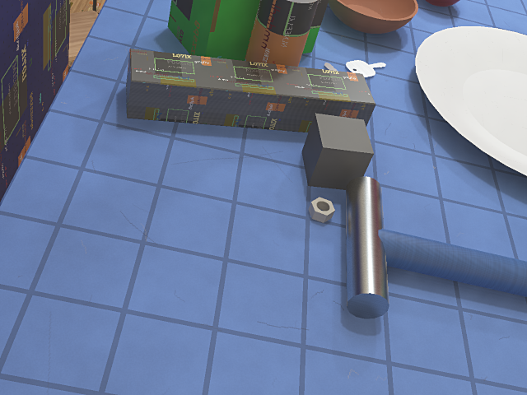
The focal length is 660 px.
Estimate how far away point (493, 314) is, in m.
0.460
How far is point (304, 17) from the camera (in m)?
0.537
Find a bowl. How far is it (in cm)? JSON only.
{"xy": [376, 10], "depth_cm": 73.5}
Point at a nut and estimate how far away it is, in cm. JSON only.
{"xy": [324, 206], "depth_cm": 49.2}
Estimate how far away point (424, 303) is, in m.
0.453
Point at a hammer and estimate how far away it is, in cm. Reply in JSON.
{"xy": [409, 256], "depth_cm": 45.2}
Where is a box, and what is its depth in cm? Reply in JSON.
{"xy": [240, 92], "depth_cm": 51.5}
